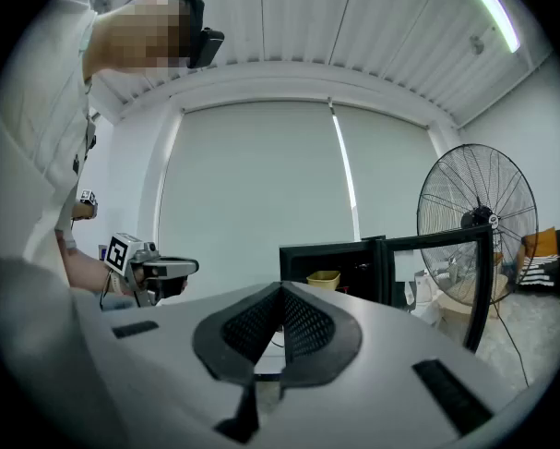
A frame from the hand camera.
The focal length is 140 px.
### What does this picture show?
It shows a wide-angle view from a gripper over a pale surface, with a person holding a device on the left, closed blinds behind and a large fan on the right.

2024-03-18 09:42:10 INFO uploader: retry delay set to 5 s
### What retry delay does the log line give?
5 s

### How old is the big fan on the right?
I can't tell the fan's age from a photo.

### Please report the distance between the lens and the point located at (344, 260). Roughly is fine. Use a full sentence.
The camera depth at the point located at (344, 260) is 0.62 m.

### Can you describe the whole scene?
A dark gripper points out over a pale surface in a bright room with a white ribbed ceiling and large pale blinds. Someone in light clothing is on the left, near a handheld device with a black-and-white square marker. On the right are a black frame and a large round fan.

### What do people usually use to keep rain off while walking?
An umbrella or a raincoat.

